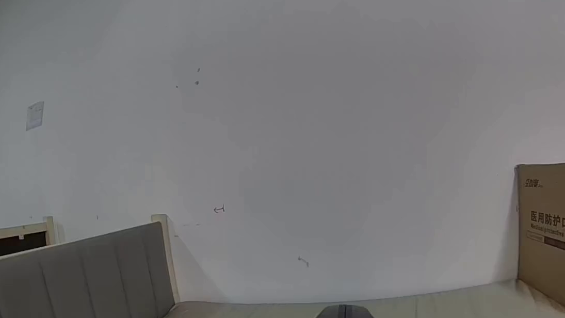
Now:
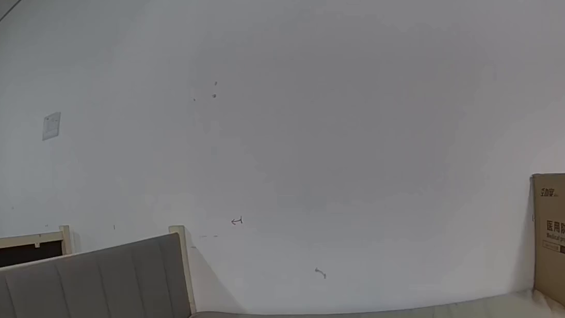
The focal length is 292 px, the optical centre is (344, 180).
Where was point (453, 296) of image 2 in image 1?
[436, 285]
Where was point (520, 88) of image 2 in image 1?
[506, 78]
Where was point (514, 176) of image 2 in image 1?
[499, 168]
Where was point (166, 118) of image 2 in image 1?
[149, 106]
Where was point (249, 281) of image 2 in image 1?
[232, 270]
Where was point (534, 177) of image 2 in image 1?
[518, 167]
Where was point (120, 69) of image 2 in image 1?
[104, 57]
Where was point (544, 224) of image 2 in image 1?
[528, 214]
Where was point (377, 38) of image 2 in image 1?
[363, 26]
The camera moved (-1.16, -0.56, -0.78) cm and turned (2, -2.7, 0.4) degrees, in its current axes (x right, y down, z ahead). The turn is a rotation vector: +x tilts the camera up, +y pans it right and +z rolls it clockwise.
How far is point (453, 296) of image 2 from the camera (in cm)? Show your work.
Same point in image 1: (436, 285)
Lens distortion: too large to triangulate
Depth by eye: about 109.6 cm
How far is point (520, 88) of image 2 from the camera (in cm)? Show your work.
Same point in image 1: (506, 78)
Lens distortion: too large to triangulate
Depth by eye: about 111.3 cm
